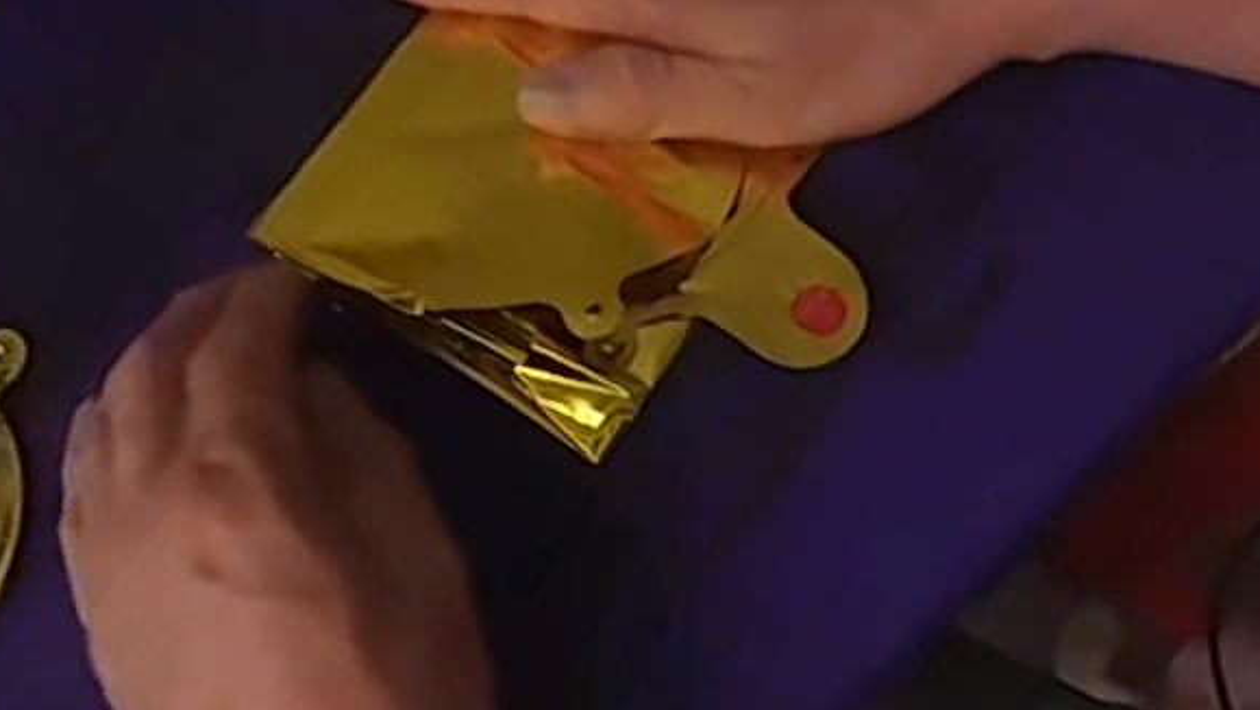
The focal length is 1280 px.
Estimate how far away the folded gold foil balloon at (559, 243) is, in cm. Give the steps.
Edge pixels: (376, 71), (828, 368)
Real span ≈ 15.1 cm
Span in pixels = √((828 − 376)² + (368 − 71)²) = 541 px
Distance = focal length × real span / span in pixels = 1280 × 15.1 / 541 = 35.7 cm
